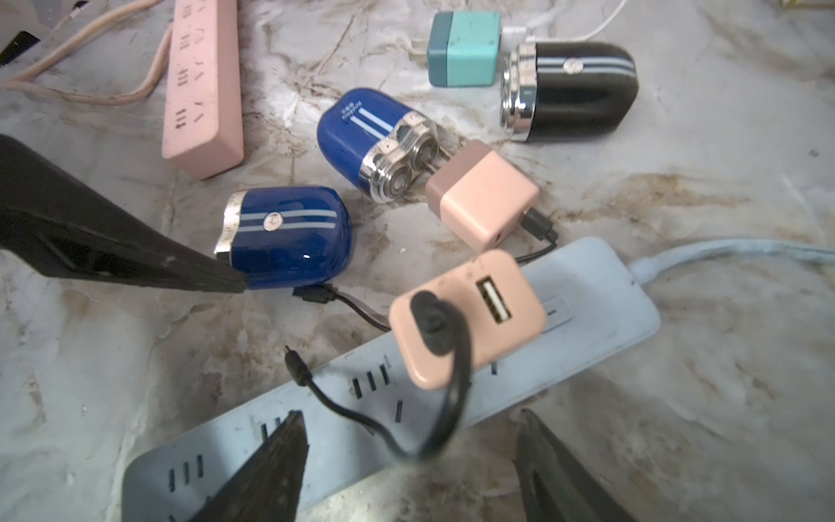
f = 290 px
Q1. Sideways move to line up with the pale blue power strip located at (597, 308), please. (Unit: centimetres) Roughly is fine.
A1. 7 cm to the right

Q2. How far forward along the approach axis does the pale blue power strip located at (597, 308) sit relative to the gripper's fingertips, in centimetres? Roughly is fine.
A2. 3 cm

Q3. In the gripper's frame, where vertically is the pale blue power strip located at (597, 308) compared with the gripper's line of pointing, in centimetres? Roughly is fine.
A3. 2 cm up

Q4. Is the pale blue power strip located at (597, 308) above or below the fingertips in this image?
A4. above

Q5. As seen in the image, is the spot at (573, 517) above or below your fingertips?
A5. below

